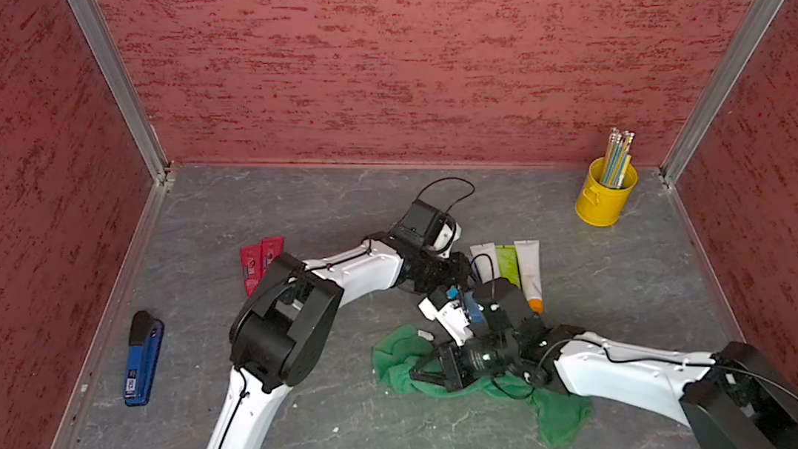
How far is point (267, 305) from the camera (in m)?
0.61
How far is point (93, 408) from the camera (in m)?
0.89
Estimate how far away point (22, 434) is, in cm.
82.1
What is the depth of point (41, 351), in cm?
85.8
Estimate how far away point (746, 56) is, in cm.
101.6
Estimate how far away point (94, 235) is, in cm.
101.8
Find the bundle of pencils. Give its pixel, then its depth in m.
(621, 142), 1.054 m
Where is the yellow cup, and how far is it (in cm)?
(599, 204), 108.1 cm
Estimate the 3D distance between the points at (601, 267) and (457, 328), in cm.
42.7
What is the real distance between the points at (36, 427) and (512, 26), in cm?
105.1
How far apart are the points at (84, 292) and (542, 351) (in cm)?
81.3
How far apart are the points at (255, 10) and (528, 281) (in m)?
0.71
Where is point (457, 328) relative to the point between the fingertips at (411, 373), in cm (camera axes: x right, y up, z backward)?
6.7, 7.9, 4.0
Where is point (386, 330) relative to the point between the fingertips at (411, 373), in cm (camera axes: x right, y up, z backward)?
-4.1, 3.8, -13.7
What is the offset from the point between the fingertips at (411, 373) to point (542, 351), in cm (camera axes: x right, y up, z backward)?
15.6, 7.9, 17.6
